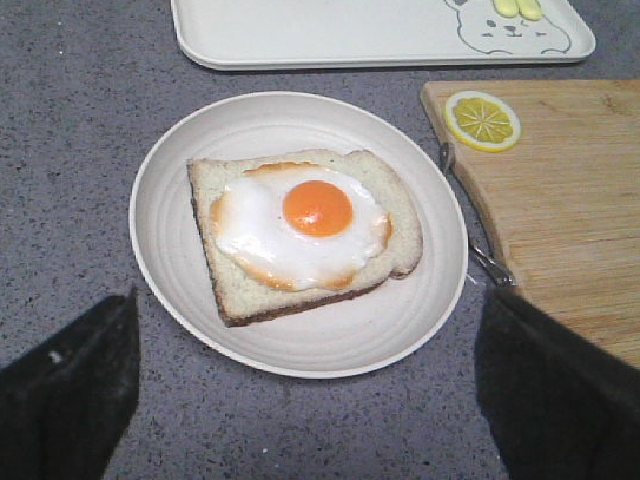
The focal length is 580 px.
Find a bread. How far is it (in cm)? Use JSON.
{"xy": [246, 302], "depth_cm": 30.5}
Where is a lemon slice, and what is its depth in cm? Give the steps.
Location: (482, 120)
Edges: (445, 102), (518, 139)
Apparent size = √((518 − 445)² + (139 − 102)²) = 82 px
Real size ≈ 6.0 cm
Depth = focal length × real size ÷ apparent size = 580 × 6.0 ÷ 82 = 42.4 cm
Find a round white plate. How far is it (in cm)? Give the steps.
Location: (358, 335)
Edges: (136, 180), (460, 288)
Apparent size = √((460 − 136)² + (288 − 180)²) = 342 px
Real size ≈ 19.4 cm
Depth = focal length × real size ÷ apparent size = 580 × 19.4 ÷ 342 = 32.9 cm
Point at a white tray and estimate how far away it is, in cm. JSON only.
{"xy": [301, 2], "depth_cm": 50.2}
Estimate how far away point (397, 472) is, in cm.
28.5
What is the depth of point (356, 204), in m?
0.349
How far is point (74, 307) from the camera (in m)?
0.305
